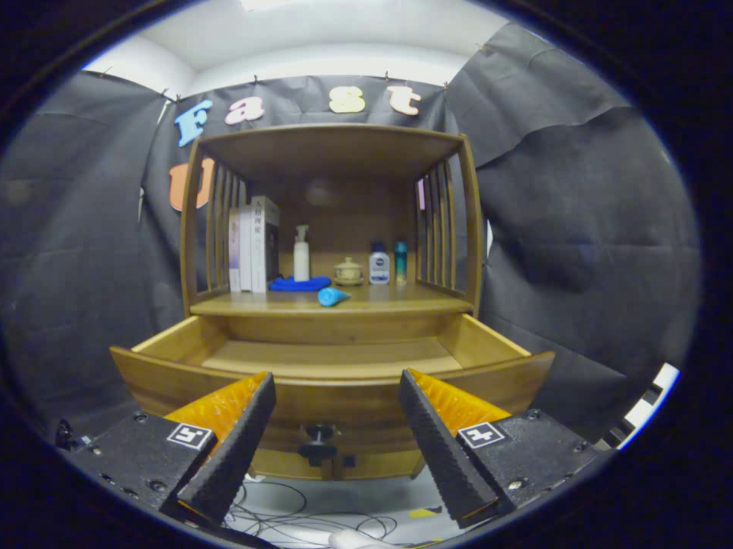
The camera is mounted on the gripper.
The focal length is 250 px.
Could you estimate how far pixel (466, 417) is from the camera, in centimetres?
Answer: Relative to the camera, pixel (466, 417) sits at a depth of 8.3 centimetres.
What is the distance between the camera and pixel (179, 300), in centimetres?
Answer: In this image, the depth of pixel (179, 300) is roughly 92.5 centimetres.
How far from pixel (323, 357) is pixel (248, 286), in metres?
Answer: The estimated distance from pixel (323, 357) to pixel (248, 286) is 0.286 metres.
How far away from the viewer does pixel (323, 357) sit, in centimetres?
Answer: The camera is separated from pixel (323, 357) by 44.2 centimetres.
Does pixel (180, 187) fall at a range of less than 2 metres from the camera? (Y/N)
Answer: Y.
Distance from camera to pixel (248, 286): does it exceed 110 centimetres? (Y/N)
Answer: N.
